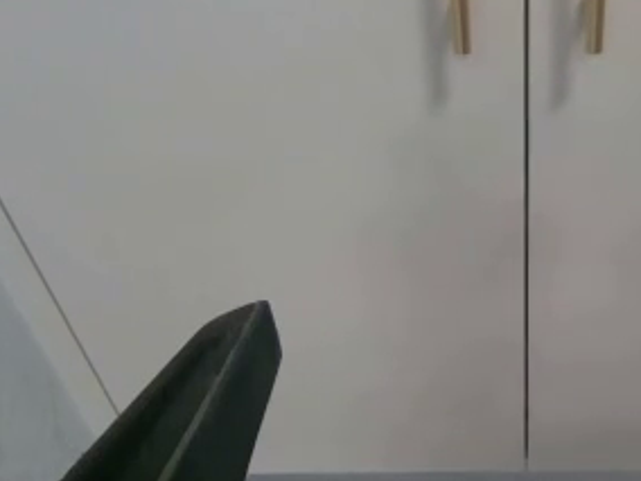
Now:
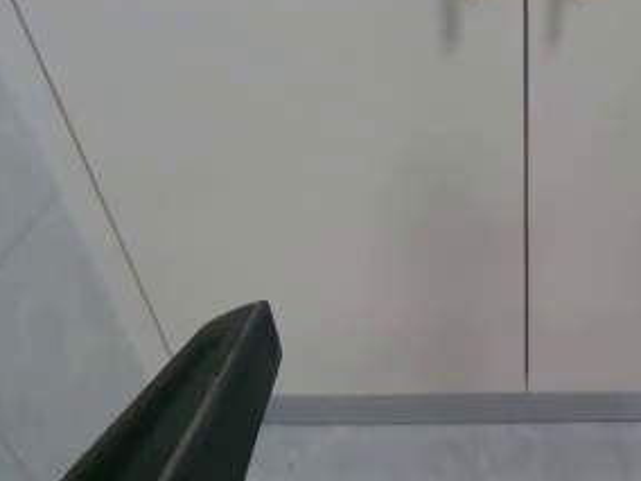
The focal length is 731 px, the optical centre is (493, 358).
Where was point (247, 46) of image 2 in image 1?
[197, 107]
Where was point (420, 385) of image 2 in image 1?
[409, 462]
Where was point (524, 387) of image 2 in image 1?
[523, 464]
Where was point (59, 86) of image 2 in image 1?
out of view
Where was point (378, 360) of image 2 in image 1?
[360, 438]
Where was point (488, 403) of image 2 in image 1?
[484, 475]
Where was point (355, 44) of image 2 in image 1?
[325, 104]
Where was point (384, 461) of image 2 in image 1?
out of view
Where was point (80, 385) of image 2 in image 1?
out of view
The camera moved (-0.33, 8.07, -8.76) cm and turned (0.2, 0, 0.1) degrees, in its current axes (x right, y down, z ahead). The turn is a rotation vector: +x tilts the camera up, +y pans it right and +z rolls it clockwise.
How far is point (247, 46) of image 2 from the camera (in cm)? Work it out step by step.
In image 1: (197, 107)
Lens distortion: small
Corrected for the turn = (197, 107) rotated by (-0.2, 0, -0.1) degrees = (197, 110)
Shift in y = 110 - 46 = 64 px
Pixels from centre = 110 - 358 = -248 px
Depth = (focal length * move down - pixels from centre * move ahead) / shift = (731 * 8.07 - (-248) * (-8.76)) / 64 = (5899.17 - 2172.48) / 64 = 3726.69 / 64 = 58.2 cm
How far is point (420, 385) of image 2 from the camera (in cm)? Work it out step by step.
In image 1: (409, 462)
Lens distortion: small
Corrected for the turn = (409, 462) rotated by (-0.2, 0, -0.1) degrees = (409, 465)
Shift in y = 465 - 385 = 80 px
Pixels from centre = 465 - 358 = 107 px
Depth = (focal length * move down - pixels from centre * move ahead) / shift = (731 * 8.07 - 107 * (-8.76)) / 80 = (5899.17 - (-937.32)) / 80 = 6836.49 / 80 = 85.5 cm
